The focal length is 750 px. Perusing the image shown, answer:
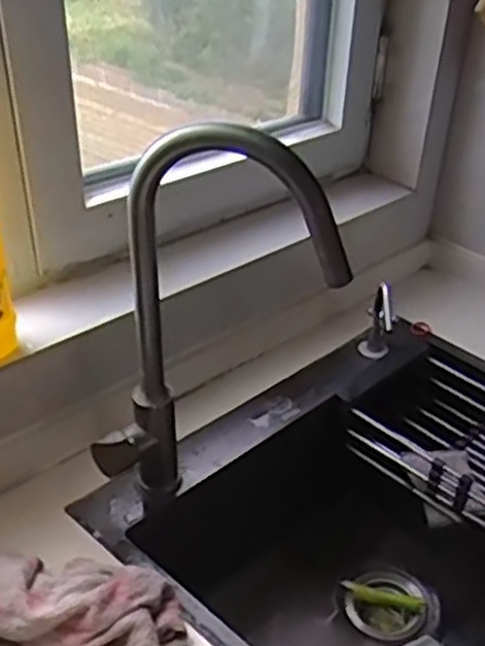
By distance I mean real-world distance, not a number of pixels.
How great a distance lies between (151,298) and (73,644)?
311mm

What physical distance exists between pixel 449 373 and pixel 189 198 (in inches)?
17.28

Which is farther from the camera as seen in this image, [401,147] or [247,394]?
[401,147]

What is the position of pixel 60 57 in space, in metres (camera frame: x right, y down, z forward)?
(-0.178, -0.261, 0.792)

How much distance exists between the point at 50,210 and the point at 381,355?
483 mm

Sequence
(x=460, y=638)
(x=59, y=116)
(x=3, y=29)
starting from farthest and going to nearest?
(x=460, y=638) > (x=59, y=116) > (x=3, y=29)

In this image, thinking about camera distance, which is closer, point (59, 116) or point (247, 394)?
point (59, 116)

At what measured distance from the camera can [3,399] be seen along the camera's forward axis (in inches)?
34.03

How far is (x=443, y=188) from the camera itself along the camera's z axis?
46.98 inches

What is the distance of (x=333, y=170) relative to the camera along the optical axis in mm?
1161

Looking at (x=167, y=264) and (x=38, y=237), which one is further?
(x=167, y=264)

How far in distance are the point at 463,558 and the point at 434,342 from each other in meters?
0.35

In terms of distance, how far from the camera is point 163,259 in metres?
1.10

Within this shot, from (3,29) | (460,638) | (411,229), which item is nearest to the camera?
(3,29)

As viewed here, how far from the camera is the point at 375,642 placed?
914 mm

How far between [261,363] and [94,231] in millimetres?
283

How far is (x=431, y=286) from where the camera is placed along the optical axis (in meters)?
1.22

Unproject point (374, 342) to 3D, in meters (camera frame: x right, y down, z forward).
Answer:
(0.189, 0.029, 1.063)

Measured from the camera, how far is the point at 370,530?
1169mm

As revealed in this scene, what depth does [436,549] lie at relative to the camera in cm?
114.2

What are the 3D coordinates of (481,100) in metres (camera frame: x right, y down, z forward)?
(0.329, -0.304, 1.030)

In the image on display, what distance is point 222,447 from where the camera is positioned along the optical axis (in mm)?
903

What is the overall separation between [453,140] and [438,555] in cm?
64.2
